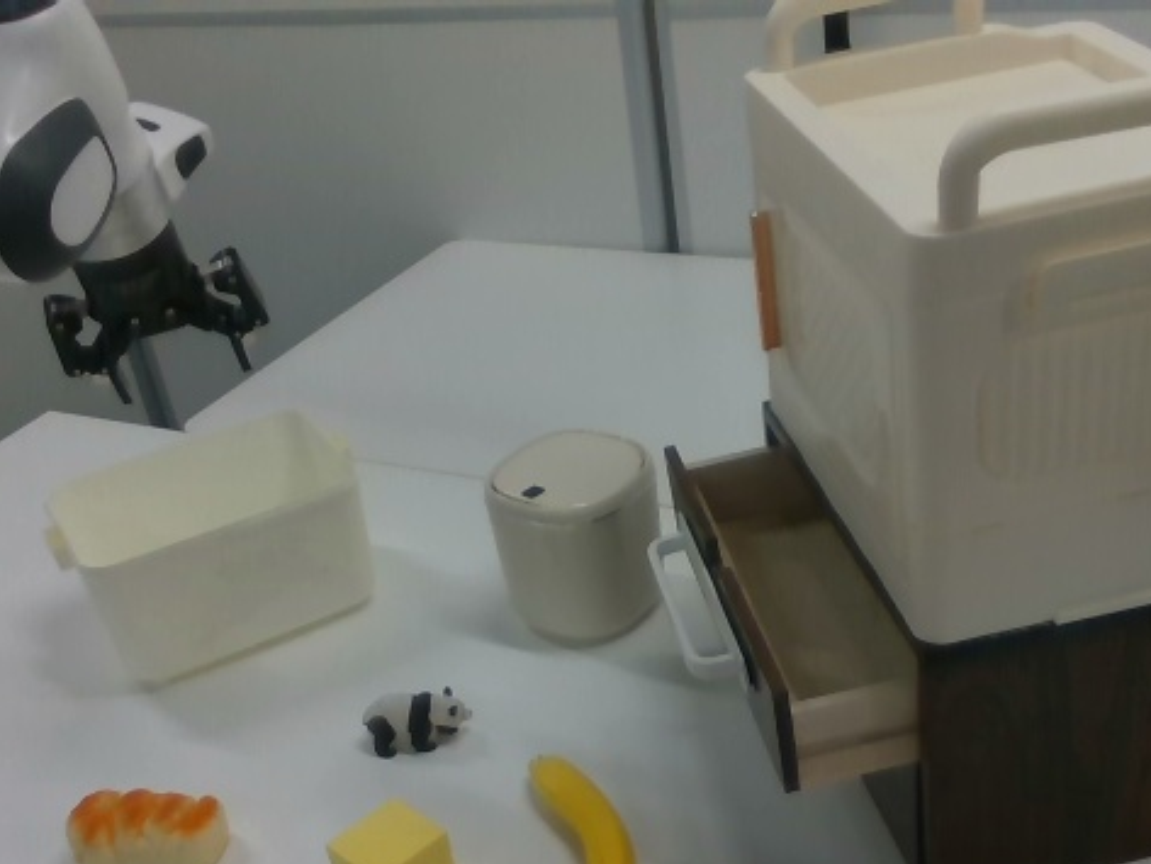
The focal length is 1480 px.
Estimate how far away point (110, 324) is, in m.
1.071
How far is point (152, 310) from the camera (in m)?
1.072
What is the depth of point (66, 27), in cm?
86.1
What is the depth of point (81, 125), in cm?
87.0
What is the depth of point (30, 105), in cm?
84.7
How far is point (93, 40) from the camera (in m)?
0.885
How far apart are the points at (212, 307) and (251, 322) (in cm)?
3.0
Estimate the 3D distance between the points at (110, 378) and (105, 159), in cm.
25.4
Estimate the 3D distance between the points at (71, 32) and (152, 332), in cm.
26.4
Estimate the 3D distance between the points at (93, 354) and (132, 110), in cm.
18.4
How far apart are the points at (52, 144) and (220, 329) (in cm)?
26.7
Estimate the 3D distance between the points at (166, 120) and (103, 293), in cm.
12.6
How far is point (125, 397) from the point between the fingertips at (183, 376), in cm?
4.7
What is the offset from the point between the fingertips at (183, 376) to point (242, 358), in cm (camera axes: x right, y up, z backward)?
4.8, 1.2, 1.1
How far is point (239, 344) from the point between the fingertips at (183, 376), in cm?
5.6
